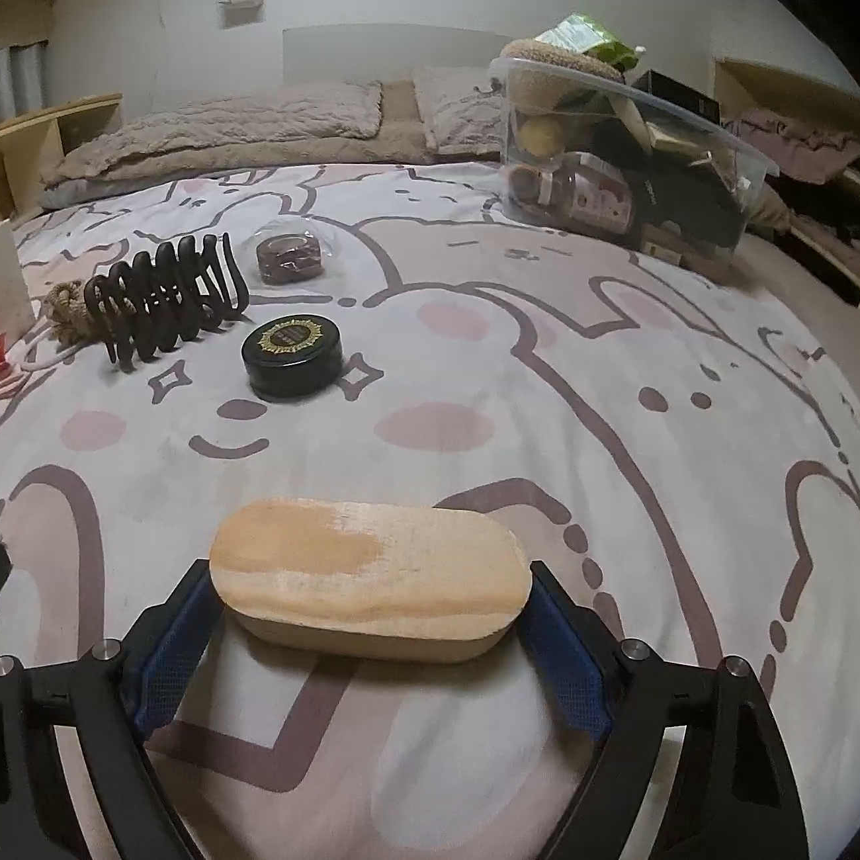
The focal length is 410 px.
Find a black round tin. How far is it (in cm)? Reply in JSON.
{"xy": [295, 354], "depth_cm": 17.9}
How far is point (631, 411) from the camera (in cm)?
17.4
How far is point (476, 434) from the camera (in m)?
0.165
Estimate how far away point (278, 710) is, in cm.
9.3
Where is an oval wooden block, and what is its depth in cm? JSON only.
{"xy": [368, 573], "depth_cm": 9.9}
